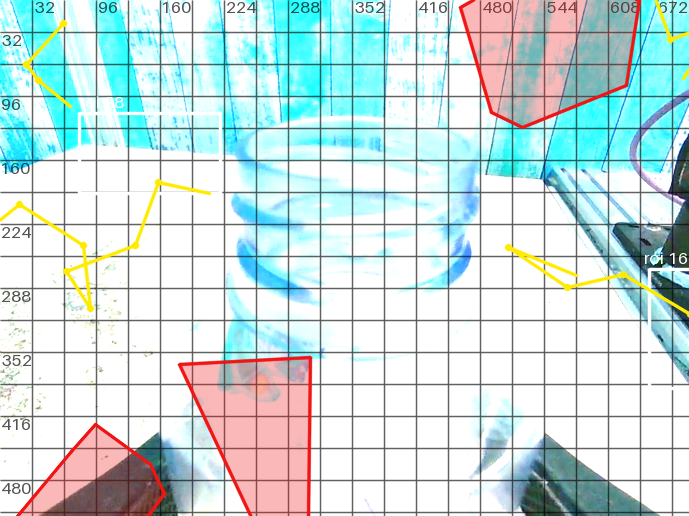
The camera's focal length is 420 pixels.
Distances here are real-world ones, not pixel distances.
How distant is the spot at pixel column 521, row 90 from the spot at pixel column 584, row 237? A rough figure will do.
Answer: 253 millimeters.
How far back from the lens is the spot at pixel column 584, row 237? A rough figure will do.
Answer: 436 millimeters.
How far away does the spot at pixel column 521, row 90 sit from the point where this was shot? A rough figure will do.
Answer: 577 millimeters.
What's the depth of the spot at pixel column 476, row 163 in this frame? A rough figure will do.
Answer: 593 millimeters.
